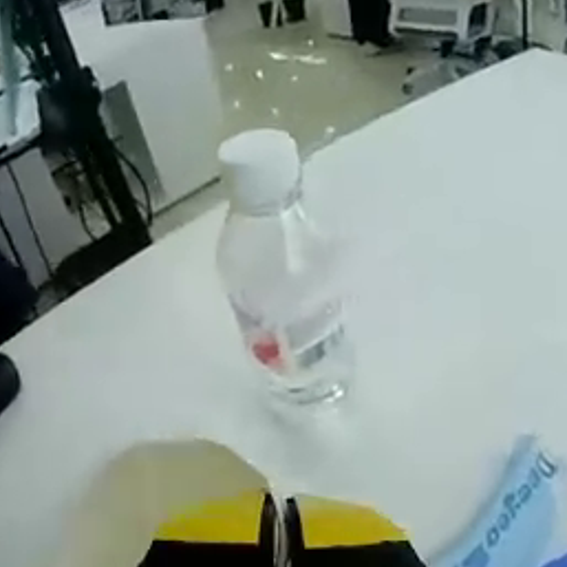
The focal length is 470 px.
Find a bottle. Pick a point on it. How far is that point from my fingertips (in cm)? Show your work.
Where the fingertips would meet: at (319, 483), depth ≈ 12.8 cm
Bottle: at (276, 257), depth ≈ 20.4 cm
Forward = object depth − fingertip depth = 20.4 − 12.8 = 7.6 cm
Right of the fingertips ≈ -1.3 cm
Down from the fingertips ≈ -7.1 cm
Total distance = √(forward² + right² + down²) = √(7.6² + (-1.3)² + (-7.1)²) = 10.5 cm
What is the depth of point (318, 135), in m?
2.252
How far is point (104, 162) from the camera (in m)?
0.669
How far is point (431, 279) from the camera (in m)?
0.358
